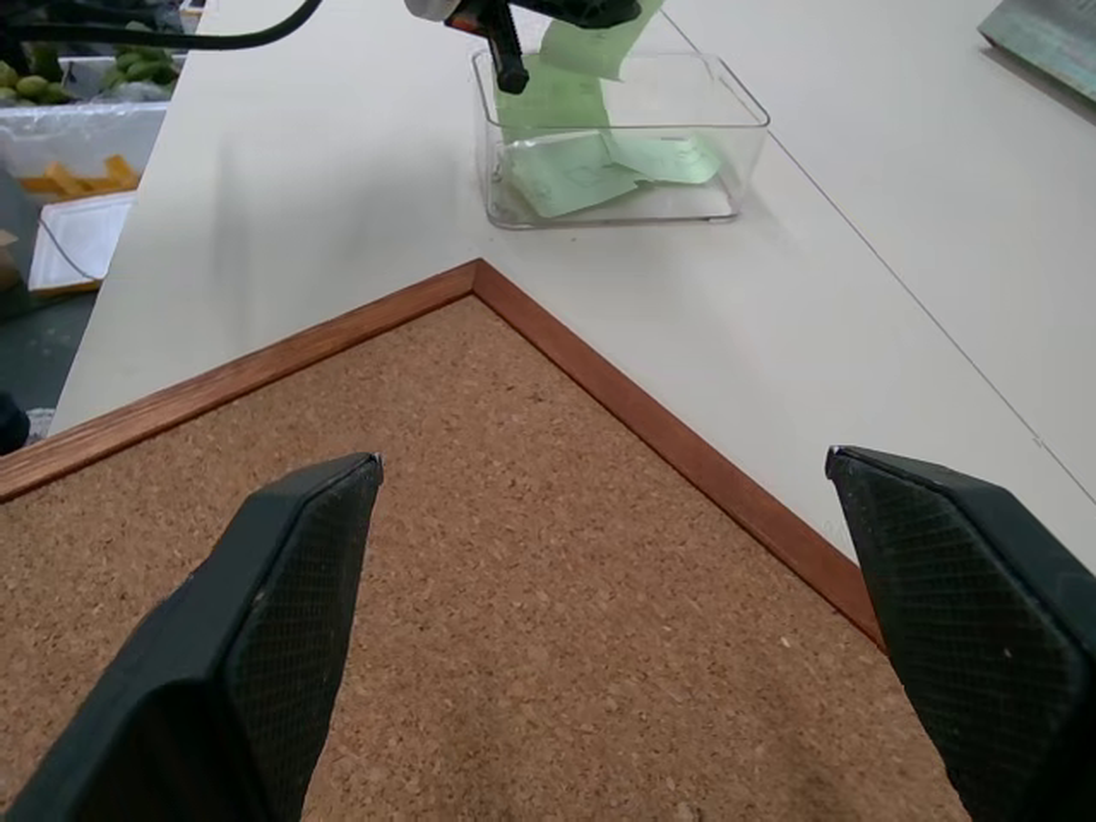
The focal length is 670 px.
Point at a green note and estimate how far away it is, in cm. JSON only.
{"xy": [569, 175], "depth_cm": 35.0}
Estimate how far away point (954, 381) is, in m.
0.30
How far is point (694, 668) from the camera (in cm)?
18.9
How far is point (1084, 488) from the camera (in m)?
0.26
